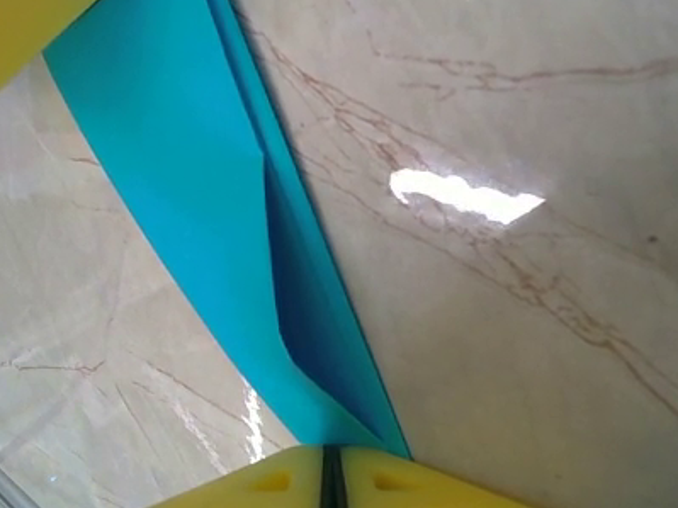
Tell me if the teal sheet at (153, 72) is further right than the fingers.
no
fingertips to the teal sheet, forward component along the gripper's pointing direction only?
0.7 in
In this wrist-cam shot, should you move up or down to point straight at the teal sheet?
up
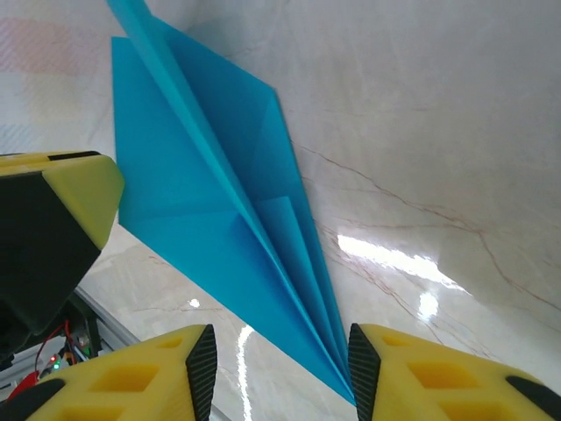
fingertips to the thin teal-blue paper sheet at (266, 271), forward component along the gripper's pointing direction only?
2.3 in
